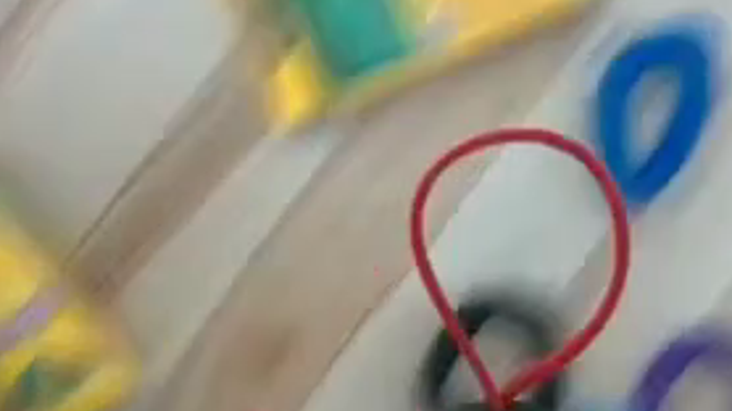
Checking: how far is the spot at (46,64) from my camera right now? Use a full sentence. From where the picture was taken, the spot at (46,64) is about 0.267 m away.
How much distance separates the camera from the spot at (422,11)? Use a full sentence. The estimated depth of the spot at (422,11) from the camera is 0.265 m.
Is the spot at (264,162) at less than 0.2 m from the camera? No.
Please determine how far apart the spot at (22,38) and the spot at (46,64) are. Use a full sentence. The segment joining the spot at (22,38) and the spot at (46,64) has a length of 0.010 m.
